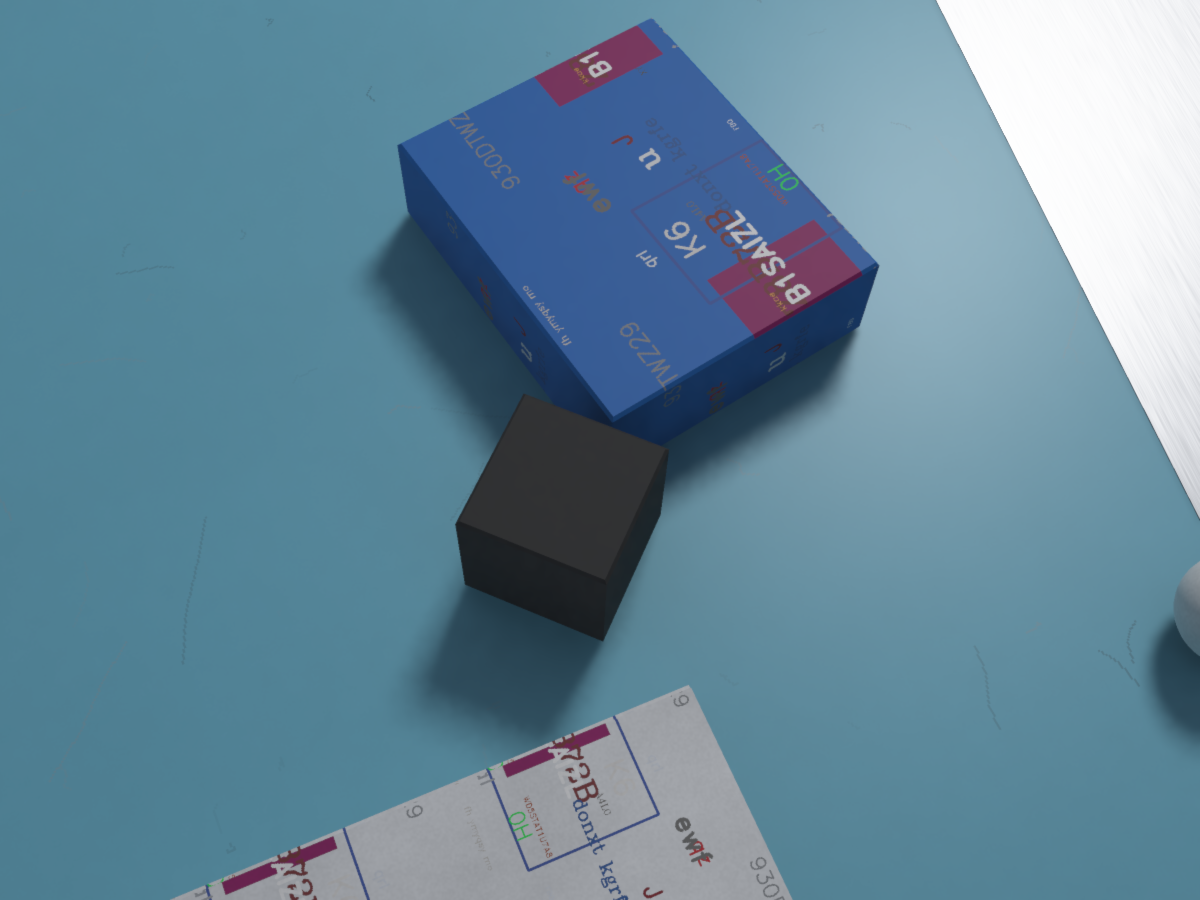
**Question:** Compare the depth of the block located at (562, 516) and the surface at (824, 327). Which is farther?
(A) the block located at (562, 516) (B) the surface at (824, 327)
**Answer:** (B) the surface at (824, 327)

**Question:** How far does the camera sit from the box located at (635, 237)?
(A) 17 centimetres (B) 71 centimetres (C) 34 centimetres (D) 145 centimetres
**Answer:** (C) 34 centimetres

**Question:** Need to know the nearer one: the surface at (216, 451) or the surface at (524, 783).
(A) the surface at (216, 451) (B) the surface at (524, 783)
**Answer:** (B) the surface at (524, 783)

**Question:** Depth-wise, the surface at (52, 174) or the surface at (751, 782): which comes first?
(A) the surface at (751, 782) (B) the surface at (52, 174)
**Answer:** (A) the surface at (751, 782)

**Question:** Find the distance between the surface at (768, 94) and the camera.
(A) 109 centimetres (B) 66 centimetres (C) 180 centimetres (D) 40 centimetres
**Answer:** (D) 40 centimetres

